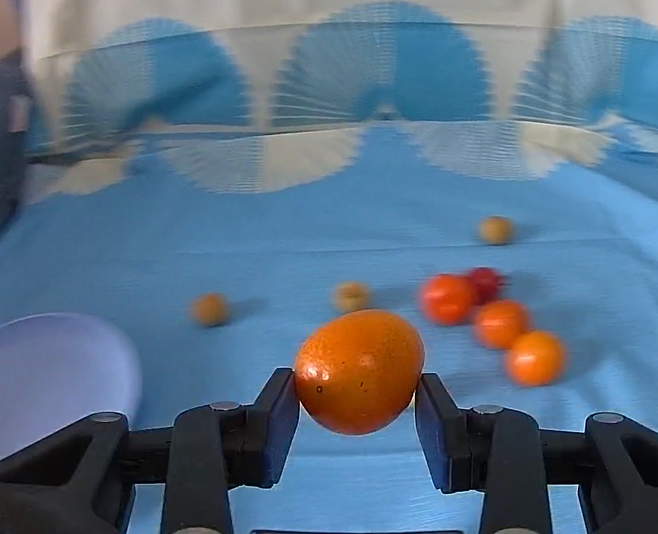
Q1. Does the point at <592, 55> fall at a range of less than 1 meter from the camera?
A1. Yes

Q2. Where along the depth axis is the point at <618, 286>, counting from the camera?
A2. The depth is 39.6 centimeters.

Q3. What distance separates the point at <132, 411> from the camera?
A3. About 32.6 centimeters from the camera.

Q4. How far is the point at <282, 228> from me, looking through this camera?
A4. About 51.3 centimeters from the camera.

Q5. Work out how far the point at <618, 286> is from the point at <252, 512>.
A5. Roughly 32.3 centimeters.

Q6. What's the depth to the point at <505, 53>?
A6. Depth: 58.9 centimeters.

